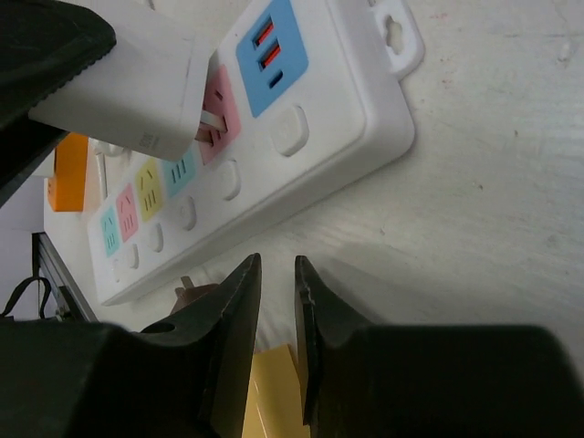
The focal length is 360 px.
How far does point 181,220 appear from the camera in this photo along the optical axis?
187 mm

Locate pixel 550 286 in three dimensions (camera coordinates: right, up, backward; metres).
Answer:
(0.070, -0.017, -0.096)

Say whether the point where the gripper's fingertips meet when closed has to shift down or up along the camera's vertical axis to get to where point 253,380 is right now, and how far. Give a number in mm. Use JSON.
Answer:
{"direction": "down", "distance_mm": 52}

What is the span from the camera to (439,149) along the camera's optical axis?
0.117m

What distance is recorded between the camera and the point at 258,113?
136 mm

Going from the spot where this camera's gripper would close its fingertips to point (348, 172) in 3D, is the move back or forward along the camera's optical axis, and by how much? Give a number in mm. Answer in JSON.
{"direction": "back", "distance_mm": 25}

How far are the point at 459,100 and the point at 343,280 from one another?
79 millimetres

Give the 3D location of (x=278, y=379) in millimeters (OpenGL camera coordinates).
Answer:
(-6, -70, -160)

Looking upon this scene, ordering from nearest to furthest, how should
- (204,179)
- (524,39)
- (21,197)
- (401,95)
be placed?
(524,39), (401,95), (204,179), (21,197)

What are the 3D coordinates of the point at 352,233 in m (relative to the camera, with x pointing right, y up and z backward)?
(0.024, -0.003, -0.144)

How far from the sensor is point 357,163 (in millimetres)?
119

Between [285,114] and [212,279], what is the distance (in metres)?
0.134

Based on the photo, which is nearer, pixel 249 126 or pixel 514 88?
pixel 514 88

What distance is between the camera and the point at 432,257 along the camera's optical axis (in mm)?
120

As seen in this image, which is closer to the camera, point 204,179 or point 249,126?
point 249,126

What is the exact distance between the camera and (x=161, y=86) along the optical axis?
0.135m

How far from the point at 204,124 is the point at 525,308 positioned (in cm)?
13.4

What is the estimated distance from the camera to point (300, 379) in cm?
15.4

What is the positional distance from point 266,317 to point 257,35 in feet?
0.431

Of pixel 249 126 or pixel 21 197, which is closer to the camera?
pixel 249 126

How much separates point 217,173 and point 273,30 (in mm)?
62

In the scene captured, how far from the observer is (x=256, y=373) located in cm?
15.6

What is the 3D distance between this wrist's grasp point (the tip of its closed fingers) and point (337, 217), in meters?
0.032

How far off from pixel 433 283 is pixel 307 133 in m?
0.066

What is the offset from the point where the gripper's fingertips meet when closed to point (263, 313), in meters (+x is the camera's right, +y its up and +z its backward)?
(-0.009, -0.030, -0.040)

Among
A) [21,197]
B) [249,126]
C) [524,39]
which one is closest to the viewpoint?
[524,39]

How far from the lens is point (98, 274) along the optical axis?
303 mm
